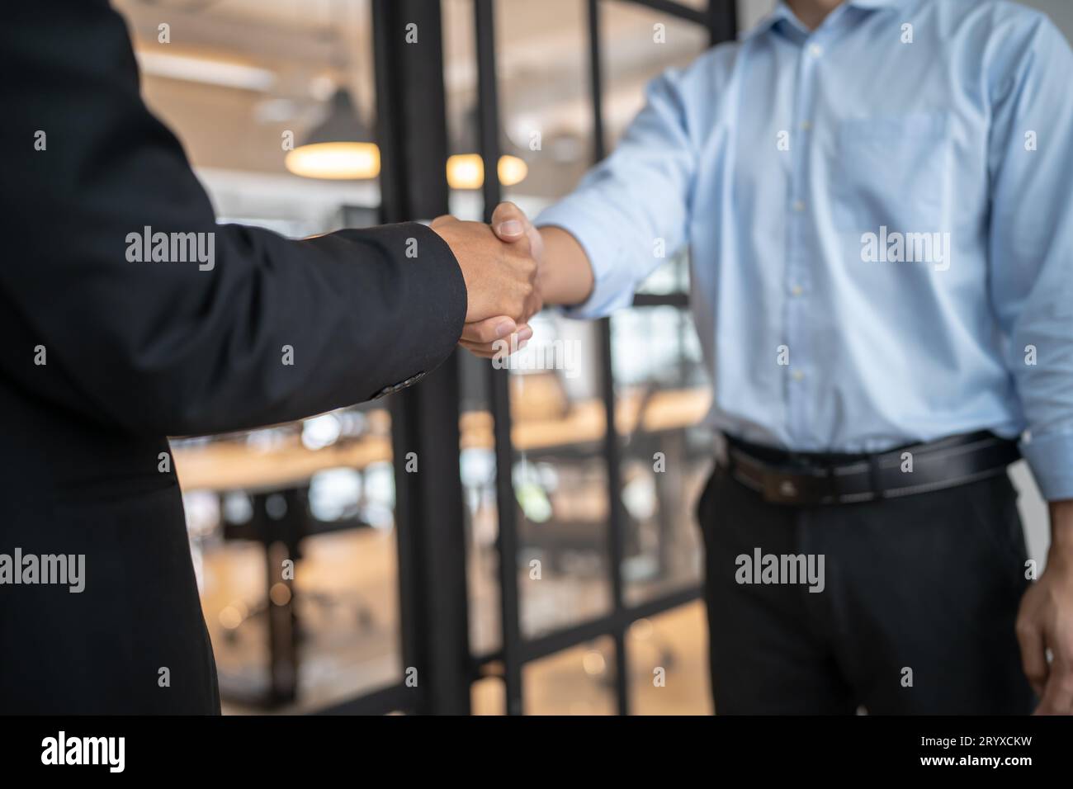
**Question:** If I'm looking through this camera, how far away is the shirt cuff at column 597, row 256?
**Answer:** 61.9 in from the camera.

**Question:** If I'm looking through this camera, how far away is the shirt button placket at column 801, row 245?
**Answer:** 63.0 in from the camera.

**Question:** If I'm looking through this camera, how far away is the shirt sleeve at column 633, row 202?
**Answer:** 63.7 in from the camera.

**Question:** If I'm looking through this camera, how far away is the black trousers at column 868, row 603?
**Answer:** 60.1 in from the camera.

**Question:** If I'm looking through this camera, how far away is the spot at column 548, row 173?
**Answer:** 84.6 in from the camera.

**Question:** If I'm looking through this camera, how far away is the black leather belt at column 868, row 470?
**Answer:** 60.1 in from the camera.

